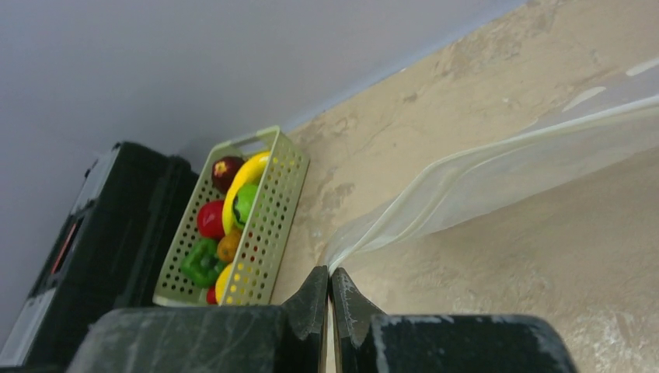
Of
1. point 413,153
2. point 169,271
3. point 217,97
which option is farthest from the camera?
point 217,97

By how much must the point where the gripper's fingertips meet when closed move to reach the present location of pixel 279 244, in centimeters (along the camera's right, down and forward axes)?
(-8.2, 4.4, 36.0)

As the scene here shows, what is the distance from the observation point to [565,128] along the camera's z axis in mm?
313

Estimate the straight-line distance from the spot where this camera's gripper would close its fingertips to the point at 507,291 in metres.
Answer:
0.229

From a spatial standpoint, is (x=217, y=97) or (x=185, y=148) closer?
(x=217, y=97)

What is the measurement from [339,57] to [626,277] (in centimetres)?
45.5

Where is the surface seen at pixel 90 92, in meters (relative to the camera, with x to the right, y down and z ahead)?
(-0.465, -0.186, 0.632)

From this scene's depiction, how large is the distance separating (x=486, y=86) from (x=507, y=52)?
52 mm

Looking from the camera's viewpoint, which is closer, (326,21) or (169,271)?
(326,21)

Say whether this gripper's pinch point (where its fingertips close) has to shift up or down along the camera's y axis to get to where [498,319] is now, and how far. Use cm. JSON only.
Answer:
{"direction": "up", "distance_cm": 2.3}

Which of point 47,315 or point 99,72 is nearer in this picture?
point 47,315

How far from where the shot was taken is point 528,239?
0.310 meters

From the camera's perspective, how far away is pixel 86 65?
0.580 m

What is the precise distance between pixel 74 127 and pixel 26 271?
0.306 metres

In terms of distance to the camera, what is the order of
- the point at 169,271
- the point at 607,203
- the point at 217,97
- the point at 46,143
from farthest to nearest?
the point at 46,143 → the point at 217,97 → the point at 169,271 → the point at 607,203

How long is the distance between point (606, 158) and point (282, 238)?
1.314ft

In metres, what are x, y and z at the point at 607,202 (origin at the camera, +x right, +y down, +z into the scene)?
(0.231, 0.010, 0.283)

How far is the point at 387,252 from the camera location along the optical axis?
1.319 feet

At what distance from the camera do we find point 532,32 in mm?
405

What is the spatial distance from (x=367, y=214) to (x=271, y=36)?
311 mm

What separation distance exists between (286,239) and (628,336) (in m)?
0.401

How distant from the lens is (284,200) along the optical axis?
52.1cm

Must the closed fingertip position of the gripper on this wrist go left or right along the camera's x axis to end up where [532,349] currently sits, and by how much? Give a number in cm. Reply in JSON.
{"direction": "right", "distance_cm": 2.1}

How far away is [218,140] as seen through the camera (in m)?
0.736

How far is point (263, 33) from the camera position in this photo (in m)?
0.511

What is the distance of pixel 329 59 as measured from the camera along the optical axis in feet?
1.788

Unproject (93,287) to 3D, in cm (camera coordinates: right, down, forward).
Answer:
(-35.5, 14.2, 48.9)
